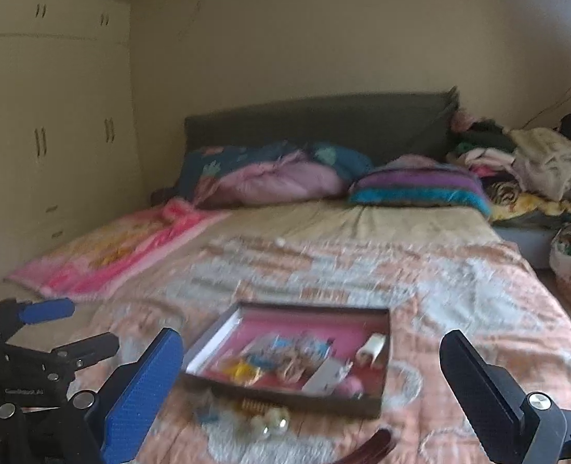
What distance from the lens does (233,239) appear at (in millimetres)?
1107

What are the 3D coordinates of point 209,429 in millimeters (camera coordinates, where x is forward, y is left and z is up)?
(357, 107, -260)

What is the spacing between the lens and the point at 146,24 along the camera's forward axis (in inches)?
99.26

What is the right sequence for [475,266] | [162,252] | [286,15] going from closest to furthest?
[475,266], [162,252], [286,15]

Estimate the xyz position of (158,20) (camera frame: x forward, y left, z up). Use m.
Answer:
(2.480, 1.308, 2.107)

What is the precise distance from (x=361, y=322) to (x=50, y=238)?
2.503 m

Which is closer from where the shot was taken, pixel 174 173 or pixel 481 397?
pixel 481 397

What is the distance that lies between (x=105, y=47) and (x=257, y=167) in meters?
2.319

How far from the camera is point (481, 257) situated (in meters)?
0.737

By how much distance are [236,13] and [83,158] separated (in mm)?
1811

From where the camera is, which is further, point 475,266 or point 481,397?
point 475,266

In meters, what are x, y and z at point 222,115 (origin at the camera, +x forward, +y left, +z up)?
(2.473, 0.531, 0.960)

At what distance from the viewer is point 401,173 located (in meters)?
1.351

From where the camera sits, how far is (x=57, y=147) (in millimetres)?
2047

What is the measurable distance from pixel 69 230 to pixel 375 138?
2.501m

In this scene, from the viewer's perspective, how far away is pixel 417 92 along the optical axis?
2.066m

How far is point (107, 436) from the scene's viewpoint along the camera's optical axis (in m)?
0.062

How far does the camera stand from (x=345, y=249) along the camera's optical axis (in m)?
0.920

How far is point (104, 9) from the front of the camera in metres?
2.185

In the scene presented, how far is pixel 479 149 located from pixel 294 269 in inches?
55.00

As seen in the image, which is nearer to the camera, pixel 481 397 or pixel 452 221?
pixel 481 397

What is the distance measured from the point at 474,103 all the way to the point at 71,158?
10.539ft

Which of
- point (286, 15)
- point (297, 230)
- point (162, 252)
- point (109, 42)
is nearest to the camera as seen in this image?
point (162, 252)
